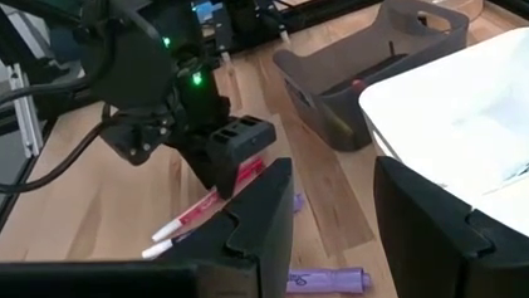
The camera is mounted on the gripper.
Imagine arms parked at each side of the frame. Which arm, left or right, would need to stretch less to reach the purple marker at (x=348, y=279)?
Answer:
right
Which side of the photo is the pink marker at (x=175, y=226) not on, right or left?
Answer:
right
